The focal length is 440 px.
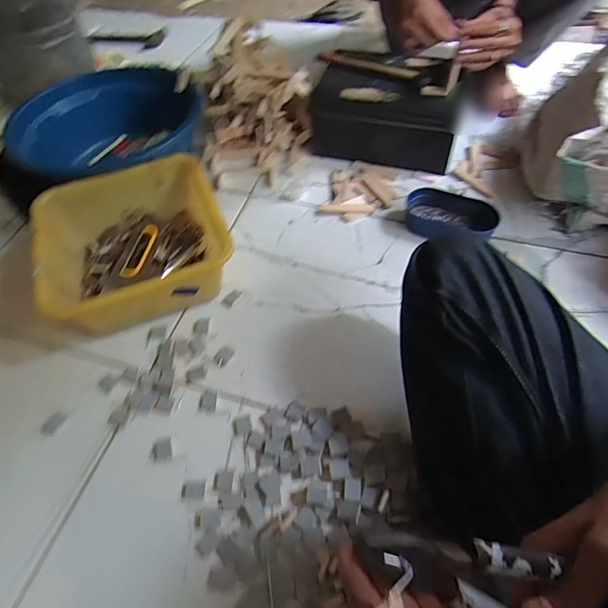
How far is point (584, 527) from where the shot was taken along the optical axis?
289mm

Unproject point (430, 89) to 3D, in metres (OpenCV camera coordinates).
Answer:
(0.233, -0.395, 0.791)

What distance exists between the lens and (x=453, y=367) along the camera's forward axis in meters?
0.46

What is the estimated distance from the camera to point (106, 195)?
2.370ft

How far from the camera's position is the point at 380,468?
541 millimetres

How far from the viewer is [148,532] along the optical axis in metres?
0.52

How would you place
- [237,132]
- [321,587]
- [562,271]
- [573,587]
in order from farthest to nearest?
1. [237,132]
2. [562,271]
3. [321,587]
4. [573,587]

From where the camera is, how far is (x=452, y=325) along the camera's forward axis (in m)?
0.46

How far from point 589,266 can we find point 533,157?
0.878ft

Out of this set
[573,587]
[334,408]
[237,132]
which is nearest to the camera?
[573,587]

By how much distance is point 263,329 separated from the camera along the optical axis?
673mm

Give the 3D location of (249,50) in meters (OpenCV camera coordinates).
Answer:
(-0.107, -0.496, 0.835)

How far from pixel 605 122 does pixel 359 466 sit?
65.4 cm

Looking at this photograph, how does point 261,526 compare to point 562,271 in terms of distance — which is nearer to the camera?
point 261,526

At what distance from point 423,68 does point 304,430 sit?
722mm

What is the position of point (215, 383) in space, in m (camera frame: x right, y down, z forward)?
(-0.124, 0.111, 0.626)

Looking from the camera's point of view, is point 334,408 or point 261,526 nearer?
point 261,526

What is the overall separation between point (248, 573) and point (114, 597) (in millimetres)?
138

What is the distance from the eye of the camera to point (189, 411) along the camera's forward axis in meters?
0.60

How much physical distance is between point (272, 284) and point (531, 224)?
0.46 meters

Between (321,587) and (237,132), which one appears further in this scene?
(237,132)

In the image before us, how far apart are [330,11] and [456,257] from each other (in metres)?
1.46

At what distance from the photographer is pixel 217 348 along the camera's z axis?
65.3 centimetres
